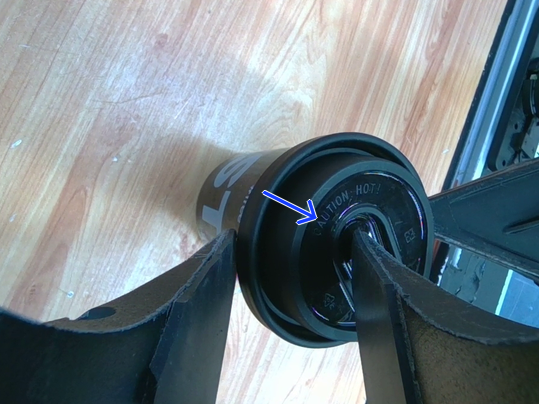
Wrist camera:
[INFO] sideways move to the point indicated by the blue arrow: 8 mm right
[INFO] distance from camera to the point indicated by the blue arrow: 131 mm
